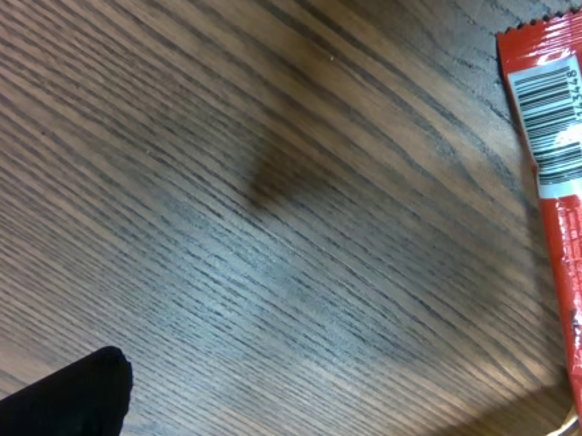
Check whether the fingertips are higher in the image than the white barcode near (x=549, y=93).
no
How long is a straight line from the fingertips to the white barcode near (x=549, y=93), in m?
0.081 meters
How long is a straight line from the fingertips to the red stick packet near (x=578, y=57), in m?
0.091 meters
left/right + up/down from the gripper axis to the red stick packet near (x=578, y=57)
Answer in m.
0.054 meters right, 0.063 meters up
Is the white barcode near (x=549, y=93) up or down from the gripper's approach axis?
up
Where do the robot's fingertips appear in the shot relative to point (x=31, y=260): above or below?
below
